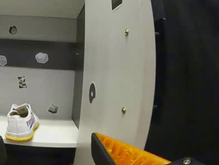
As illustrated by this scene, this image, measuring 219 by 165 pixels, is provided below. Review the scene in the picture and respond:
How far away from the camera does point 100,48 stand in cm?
31.4

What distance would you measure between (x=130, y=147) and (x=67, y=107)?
61.2cm

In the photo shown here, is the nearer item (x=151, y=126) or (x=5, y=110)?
(x=5, y=110)

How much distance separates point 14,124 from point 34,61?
0.36 metres

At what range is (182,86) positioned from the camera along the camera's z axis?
96.7 centimetres

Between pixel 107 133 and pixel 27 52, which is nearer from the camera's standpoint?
pixel 107 133

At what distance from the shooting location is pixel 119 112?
227 mm

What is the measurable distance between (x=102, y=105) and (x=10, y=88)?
501 millimetres

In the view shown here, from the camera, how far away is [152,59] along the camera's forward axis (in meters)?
0.18

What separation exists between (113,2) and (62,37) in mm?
481

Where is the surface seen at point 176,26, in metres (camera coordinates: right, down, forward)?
(0.436, -0.349, 1.005)

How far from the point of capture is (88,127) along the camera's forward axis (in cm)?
35.4

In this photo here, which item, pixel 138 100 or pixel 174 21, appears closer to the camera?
pixel 138 100

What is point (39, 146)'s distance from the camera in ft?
1.31

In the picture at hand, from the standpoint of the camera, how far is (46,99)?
67.9 centimetres

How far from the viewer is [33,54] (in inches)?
25.41

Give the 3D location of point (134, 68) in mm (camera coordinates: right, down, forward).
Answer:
(29, -17, 199)
